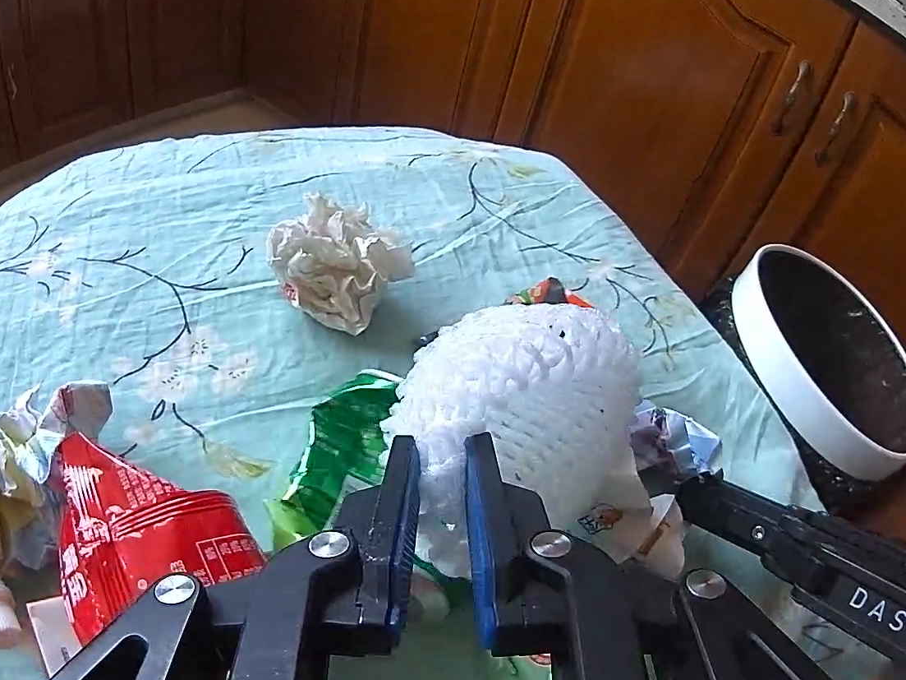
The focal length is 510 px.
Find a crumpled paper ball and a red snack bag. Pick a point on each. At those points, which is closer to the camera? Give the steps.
Crumpled paper ball: at (338, 265), depth ≈ 22.4 cm
Red snack bag: at (132, 520), depth ≈ 10.8 cm
Depths: 10.8 < 22.4
Closer: red snack bag
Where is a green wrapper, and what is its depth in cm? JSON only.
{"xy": [338, 455], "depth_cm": 16.5}
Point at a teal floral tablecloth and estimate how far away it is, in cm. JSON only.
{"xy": [149, 274], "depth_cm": 24.1}
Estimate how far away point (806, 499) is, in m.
0.211
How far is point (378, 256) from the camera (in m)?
0.222
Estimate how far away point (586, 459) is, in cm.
12.9
